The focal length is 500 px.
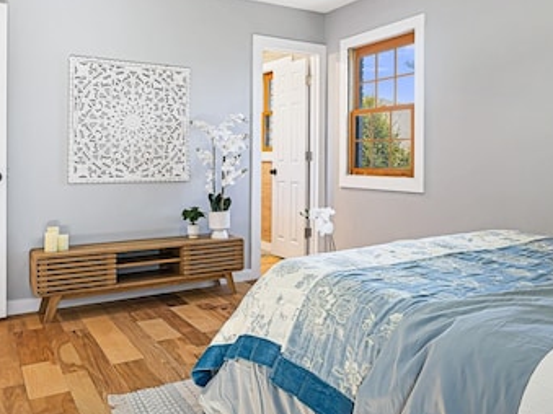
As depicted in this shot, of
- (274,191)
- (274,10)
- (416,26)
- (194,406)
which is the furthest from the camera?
(274,191)

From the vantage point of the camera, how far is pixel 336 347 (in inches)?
52.5

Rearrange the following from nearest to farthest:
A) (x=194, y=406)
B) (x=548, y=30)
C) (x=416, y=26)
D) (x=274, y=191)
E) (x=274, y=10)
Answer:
(x=194, y=406), (x=548, y=30), (x=416, y=26), (x=274, y=10), (x=274, y=191)

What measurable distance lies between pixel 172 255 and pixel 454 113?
7.68 feet

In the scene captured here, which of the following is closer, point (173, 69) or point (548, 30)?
point (548, 30)

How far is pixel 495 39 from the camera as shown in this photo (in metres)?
3.17

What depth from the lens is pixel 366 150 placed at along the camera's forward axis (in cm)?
436

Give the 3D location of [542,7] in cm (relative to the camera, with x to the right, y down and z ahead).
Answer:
(159, -120, 291)

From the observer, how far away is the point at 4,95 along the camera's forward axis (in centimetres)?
327

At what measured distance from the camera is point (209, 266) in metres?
3.87

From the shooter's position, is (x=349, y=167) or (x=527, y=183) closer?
(x=527, y=183)

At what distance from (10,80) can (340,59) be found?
269 centimetres

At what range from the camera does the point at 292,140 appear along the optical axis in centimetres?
518

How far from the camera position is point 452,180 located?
11.6 ft

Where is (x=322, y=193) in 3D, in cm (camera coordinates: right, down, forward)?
(44, -14, 477)

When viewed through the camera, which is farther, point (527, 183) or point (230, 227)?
point (230, 227)

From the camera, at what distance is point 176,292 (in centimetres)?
406

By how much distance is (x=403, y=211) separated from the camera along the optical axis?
3.92 m

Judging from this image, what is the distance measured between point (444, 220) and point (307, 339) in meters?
2.46

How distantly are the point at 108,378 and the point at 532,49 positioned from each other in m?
3.01

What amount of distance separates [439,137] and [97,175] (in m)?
2.53

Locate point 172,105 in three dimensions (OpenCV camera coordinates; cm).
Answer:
(-83, -82, 395)

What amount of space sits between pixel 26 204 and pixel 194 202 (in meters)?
1.24
